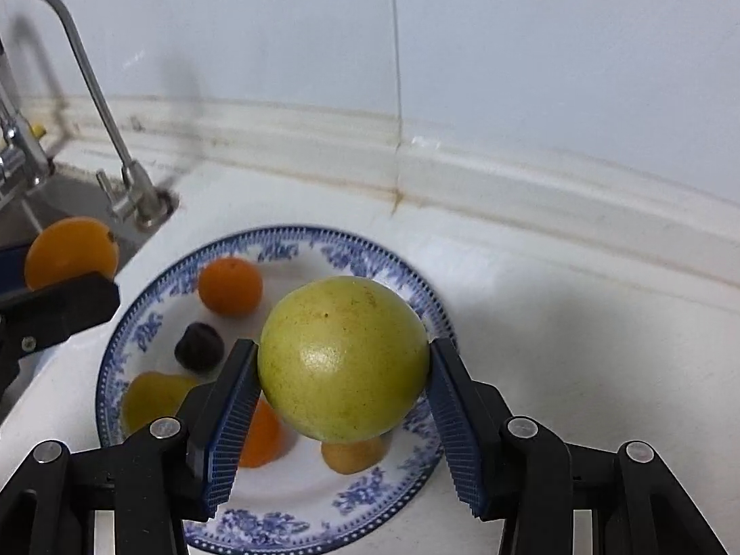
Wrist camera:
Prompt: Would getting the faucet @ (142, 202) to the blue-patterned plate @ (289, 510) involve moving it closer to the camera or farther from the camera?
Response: Closer.

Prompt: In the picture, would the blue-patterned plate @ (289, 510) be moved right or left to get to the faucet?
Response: Left.

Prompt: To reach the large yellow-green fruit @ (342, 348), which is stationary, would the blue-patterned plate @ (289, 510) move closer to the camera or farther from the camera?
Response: Closer.

